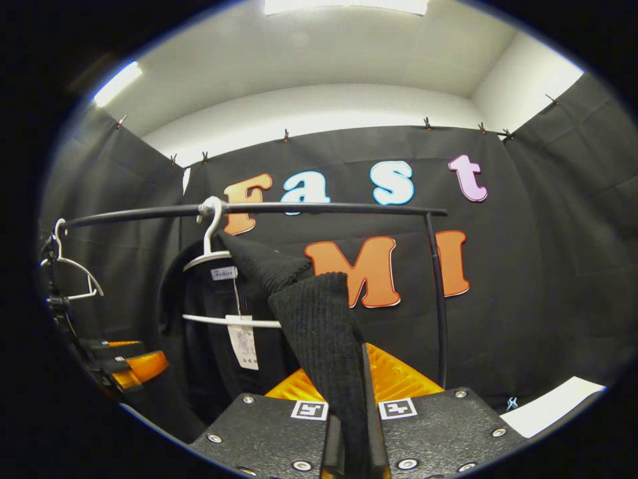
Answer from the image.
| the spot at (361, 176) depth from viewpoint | 101.0 cm |
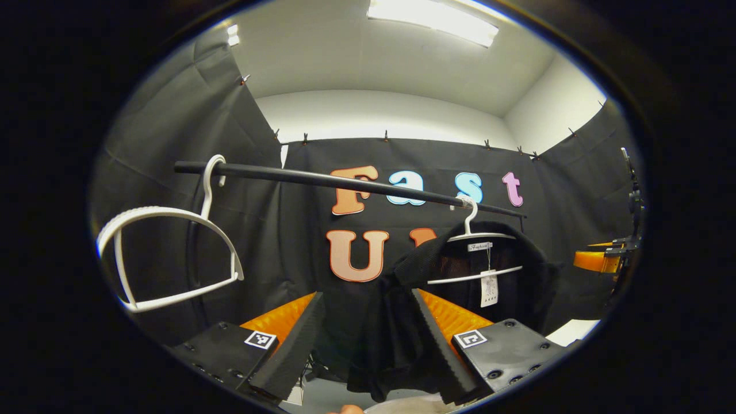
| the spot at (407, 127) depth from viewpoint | 232.0 cm |
